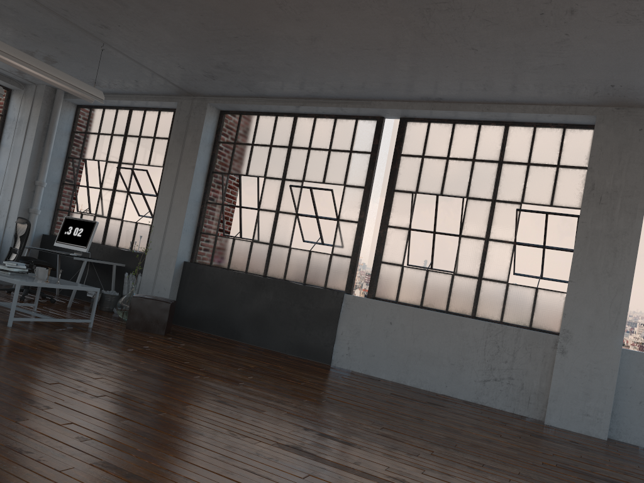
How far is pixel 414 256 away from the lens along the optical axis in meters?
6.79

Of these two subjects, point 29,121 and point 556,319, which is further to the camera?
point 29,121

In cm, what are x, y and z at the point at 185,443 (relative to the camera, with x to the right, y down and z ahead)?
(-72, 99, 295)

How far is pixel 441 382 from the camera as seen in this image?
621cm

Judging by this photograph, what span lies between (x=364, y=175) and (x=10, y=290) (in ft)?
16.4

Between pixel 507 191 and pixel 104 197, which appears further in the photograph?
pixel 104 197

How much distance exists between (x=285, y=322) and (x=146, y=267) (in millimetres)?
2360

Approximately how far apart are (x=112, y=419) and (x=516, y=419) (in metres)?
4.01

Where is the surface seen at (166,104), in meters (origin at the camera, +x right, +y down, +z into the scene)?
(-2.35, -2.30, 8.42)

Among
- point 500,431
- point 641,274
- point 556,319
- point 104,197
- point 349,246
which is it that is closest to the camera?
point 500,431

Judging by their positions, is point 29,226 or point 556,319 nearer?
point 556,319

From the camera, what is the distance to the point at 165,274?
7.86 meters

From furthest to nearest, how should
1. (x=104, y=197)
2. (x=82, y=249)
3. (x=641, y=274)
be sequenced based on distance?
(x=641, y=274) > (x=104, y=197) > (x=82, y=249)

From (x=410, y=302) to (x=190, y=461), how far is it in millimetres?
4291

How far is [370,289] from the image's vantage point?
22.4 feet

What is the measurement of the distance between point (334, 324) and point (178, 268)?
2.50 metres

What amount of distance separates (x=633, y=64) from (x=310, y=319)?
4.31 m

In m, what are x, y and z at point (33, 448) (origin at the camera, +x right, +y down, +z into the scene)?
(-1.30, 0.86, 2.50)

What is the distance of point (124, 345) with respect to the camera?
5.49 meters

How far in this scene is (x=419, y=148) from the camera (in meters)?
6.81

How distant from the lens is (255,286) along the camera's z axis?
7391 mm

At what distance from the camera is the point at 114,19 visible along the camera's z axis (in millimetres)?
5807

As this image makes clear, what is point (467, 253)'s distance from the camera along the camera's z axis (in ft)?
21.0
